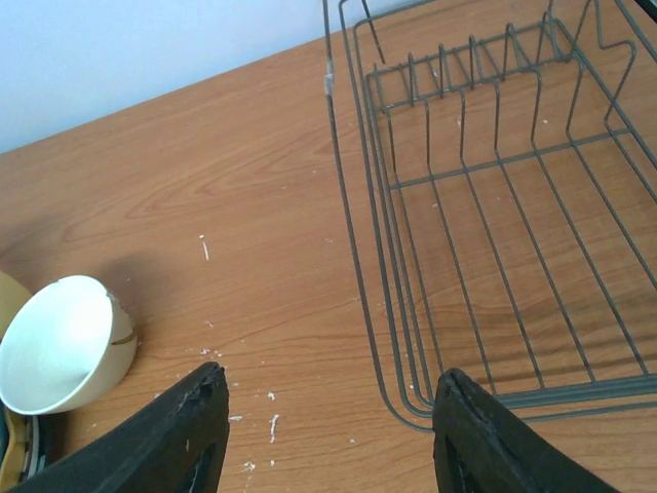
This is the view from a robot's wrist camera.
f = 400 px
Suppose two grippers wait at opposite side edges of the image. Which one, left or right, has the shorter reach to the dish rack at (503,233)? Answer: right
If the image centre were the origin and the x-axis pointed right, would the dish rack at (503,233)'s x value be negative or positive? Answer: positive
